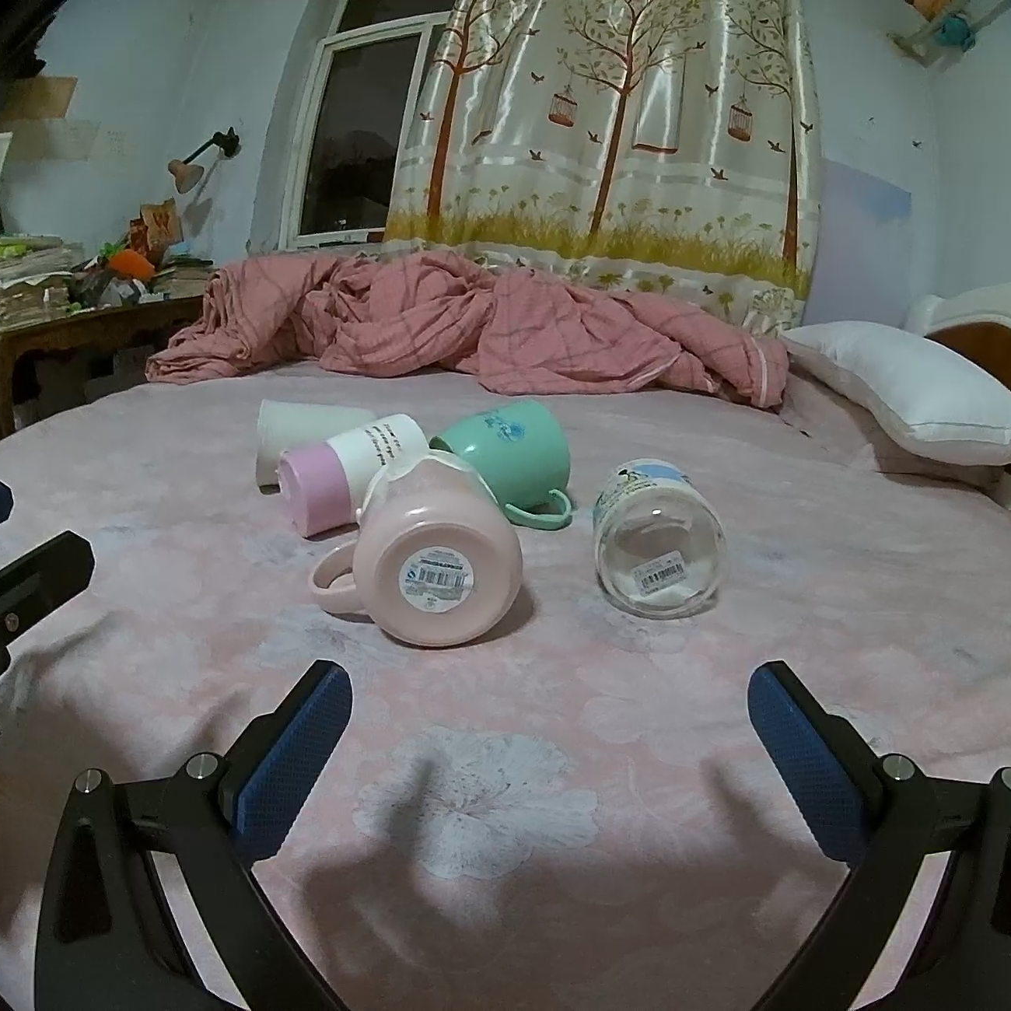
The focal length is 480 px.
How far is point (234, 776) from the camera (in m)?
0.060
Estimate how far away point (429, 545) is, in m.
0.210
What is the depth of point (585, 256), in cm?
115.4
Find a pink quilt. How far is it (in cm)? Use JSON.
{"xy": [526, 331], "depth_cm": 98.8}
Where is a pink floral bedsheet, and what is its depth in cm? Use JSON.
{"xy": [543, 816], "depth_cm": 14.7}
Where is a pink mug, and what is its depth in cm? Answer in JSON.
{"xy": [432, 566], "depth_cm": 21.4}
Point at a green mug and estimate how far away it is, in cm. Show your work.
Pixel: (513, 444)
Edge pixels: (475, 414), (572, 505)
Size in pixels = sqrt((572 - 475)**2 + (505 - 414)**2) = 133 px
Actual size ~ 10.8 cm
Distance from the camera = focal length * actual size / size in pixels = 480 * 10.8 / 133 = 39.0 cm
